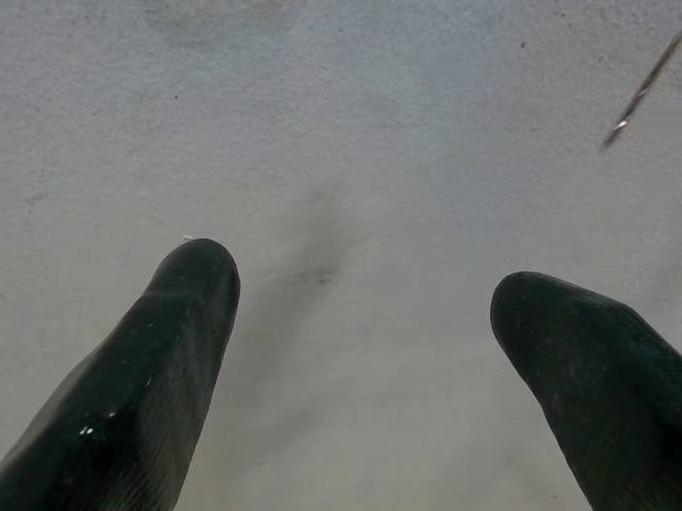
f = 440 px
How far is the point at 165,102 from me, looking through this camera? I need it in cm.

19.2 centimeters.

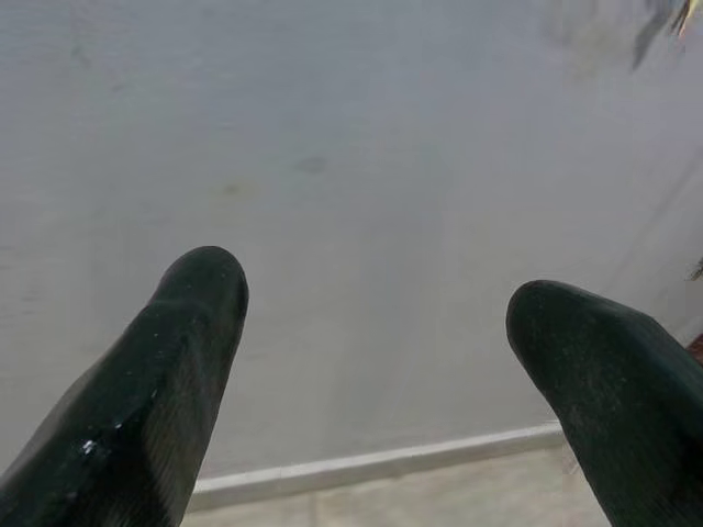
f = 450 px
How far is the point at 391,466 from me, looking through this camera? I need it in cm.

85.7 centimeters.

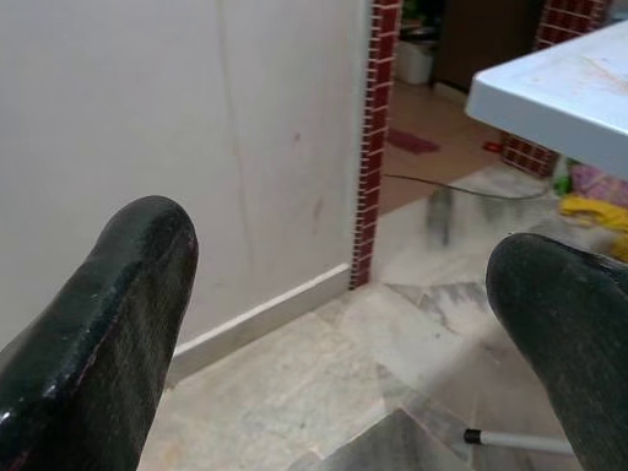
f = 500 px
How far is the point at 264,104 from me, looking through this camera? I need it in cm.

86.1 centimeters.

